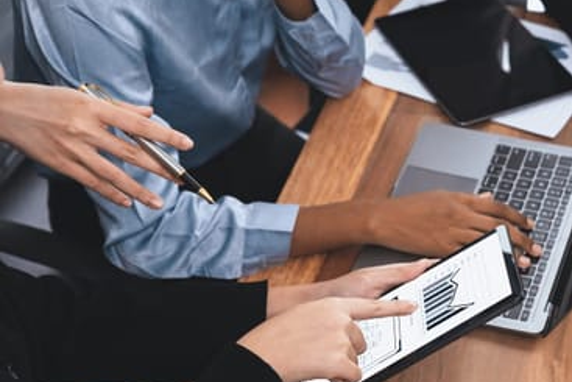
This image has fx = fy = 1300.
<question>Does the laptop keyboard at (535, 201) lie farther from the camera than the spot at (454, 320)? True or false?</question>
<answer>True</answer>
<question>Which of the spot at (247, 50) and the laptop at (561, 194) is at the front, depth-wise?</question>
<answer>The laptop at (561, 194)</answer>
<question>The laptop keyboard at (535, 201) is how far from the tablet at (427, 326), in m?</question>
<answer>0.223 meters</answer>
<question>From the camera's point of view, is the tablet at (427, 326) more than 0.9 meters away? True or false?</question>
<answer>True</answer>
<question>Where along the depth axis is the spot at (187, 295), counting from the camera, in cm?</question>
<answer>124.5 centimeters</answer>
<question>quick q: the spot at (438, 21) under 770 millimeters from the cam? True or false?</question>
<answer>False</answer>
